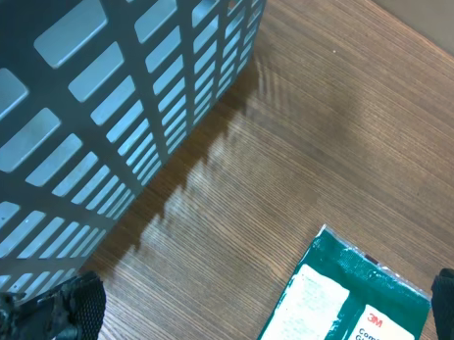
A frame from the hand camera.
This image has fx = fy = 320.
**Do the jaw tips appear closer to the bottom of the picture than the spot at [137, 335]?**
No.

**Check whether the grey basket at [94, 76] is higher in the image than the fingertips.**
Yes.

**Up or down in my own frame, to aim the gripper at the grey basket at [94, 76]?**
Up.

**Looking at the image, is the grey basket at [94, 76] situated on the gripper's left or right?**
Left.

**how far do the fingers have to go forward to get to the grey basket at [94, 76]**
Approx. 6.1 cm.

